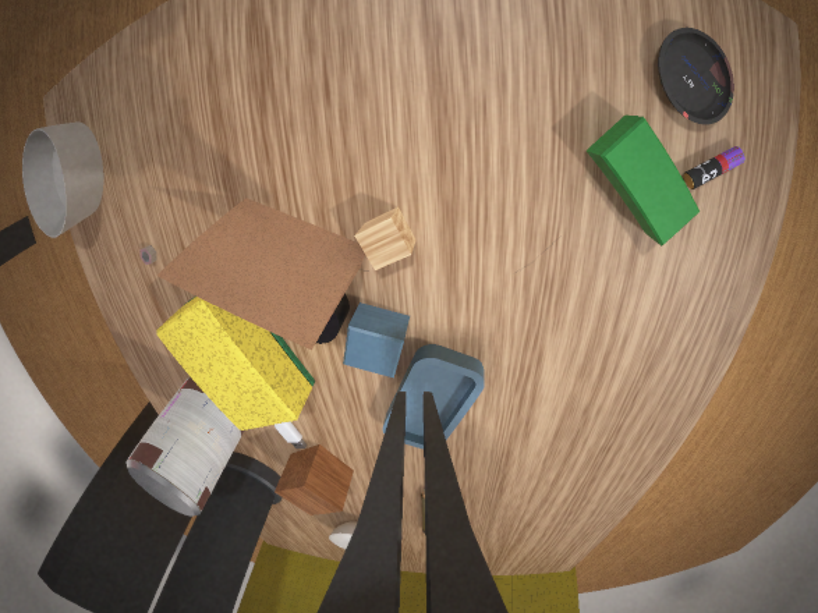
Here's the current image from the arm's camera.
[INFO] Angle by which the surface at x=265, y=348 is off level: 90°
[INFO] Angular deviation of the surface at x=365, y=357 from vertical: 90°
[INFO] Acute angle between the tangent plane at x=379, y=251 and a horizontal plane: 0°
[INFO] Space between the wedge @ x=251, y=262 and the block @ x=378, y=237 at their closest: 0.6 cm
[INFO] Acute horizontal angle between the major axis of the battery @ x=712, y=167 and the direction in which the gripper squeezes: 34°
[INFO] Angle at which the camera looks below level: 58°
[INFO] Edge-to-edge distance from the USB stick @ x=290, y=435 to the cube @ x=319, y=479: 0.6 cm
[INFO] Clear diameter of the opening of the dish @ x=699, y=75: 4.8 cm
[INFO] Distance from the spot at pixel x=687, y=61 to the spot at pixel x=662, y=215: 8.9 cm
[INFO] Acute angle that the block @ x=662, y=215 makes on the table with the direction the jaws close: 41°
